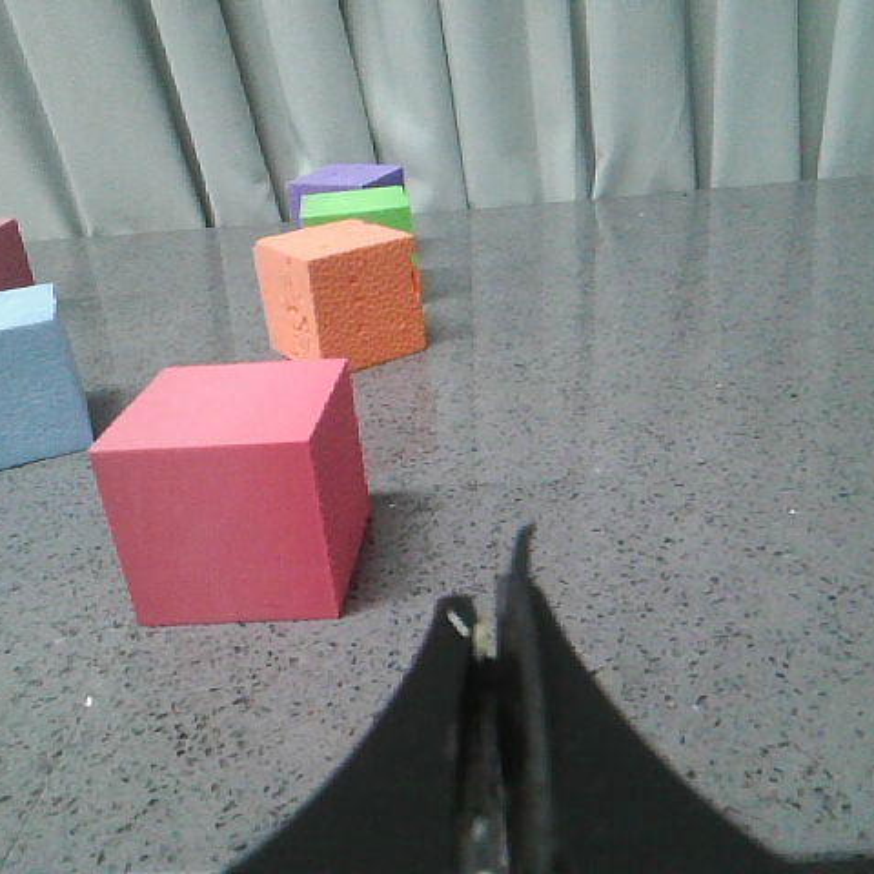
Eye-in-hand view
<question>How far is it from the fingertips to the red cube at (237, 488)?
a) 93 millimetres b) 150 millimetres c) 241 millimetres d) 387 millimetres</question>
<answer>b)</answer>
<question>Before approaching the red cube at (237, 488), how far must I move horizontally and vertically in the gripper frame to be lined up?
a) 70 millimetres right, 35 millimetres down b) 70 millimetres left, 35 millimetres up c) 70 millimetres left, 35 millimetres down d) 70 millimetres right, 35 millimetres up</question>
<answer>c)</answer>
